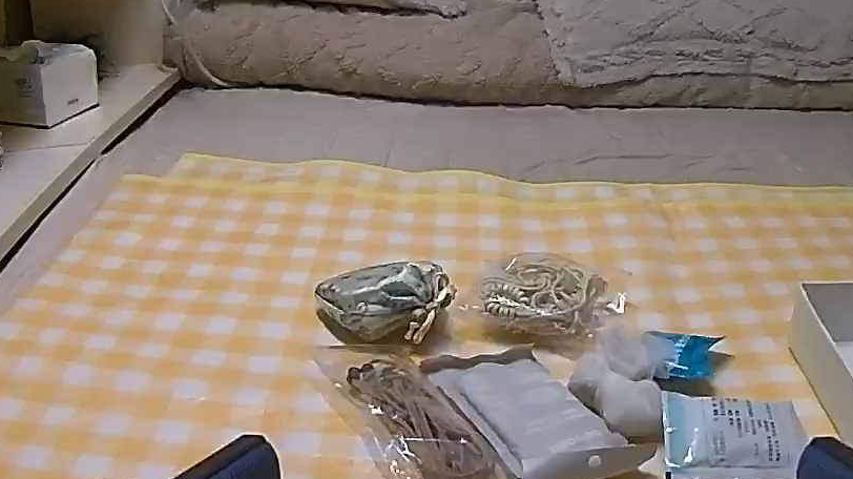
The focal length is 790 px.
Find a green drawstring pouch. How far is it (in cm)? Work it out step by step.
Position in the image: (378, 302)
Edges: (316, 303), (450, 303)
Apparent size = 450 - 316 = 134 px
True size ~ 9.4 cm
Distance from the camera = focal length * true size / apparent size = 790 * 9.4 / 134 = 55.4 cm
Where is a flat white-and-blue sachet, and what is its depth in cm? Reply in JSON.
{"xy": [730, 441], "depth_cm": 43.2}
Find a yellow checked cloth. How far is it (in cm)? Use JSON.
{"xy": [142, 294], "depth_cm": 52.8}
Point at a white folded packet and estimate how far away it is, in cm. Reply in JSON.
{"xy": [542, 424], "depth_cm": 43.7}
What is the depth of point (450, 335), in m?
0.55
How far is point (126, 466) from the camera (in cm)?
37.4
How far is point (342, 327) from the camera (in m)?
0.53
